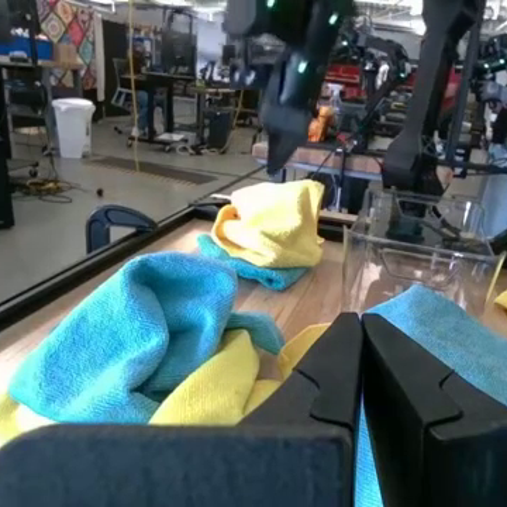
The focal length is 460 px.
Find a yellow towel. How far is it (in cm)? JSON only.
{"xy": [265, 226], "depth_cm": 54.8}
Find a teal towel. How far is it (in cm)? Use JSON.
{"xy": [137, 337], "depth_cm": 29.3}
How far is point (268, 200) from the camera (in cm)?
55.6
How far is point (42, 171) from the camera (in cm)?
413.8
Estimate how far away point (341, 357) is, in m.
0.079
